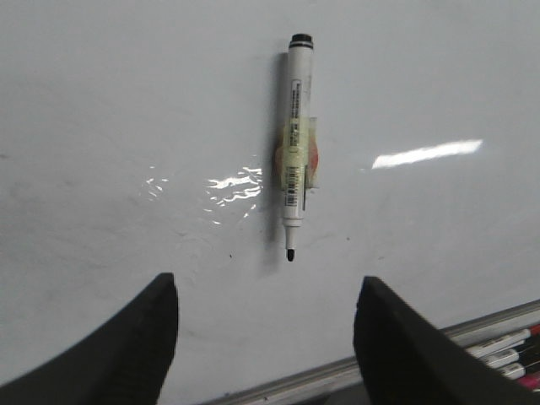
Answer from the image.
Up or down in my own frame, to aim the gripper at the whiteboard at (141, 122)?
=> up
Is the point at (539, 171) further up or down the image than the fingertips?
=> up
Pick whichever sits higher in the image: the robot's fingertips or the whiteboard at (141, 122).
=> the whiteboard at (141, 122)
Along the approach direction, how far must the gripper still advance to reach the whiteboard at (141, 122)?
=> 138 mm
